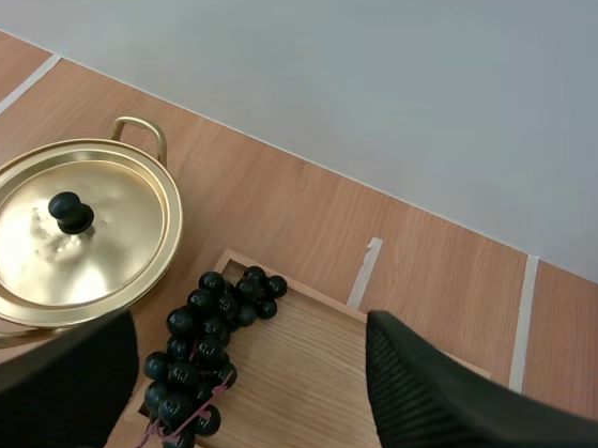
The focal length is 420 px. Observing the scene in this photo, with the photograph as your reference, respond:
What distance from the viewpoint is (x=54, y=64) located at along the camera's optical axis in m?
0.51

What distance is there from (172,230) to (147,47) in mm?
226

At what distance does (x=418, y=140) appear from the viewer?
0.39 metres

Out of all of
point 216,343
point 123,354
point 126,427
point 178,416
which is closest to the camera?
point 123,354

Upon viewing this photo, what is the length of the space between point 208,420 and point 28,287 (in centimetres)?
16.5

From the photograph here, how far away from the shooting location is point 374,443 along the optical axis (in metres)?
0.34

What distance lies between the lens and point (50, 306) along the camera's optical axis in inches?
11.83

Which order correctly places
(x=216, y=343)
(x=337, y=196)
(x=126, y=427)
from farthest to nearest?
(x=337, y=196), (x=126, y=427), (x=216, y=343)

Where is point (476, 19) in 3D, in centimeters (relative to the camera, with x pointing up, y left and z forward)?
(14.0, -12.1, 27.8)

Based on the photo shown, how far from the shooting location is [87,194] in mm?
344

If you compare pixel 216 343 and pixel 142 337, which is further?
pixel 142 337

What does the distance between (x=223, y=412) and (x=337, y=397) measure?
0.10 m

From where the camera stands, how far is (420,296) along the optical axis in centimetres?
41.5

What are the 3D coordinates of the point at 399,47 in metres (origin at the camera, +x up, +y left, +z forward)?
(0.137, -0.078, 0.318)

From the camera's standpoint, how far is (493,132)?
1.135ft

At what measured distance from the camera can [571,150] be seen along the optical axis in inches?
12.95

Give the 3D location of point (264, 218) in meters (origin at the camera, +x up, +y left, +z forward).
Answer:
(0.006, 0.036, 0.438)

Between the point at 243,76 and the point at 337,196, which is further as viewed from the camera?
the point at 337,196

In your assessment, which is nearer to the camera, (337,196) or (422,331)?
(422,331)

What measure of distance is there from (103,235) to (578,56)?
366 mm

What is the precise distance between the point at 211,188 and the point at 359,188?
16.5 cm

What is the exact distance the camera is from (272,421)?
0.34 metres

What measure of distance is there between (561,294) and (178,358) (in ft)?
1.26
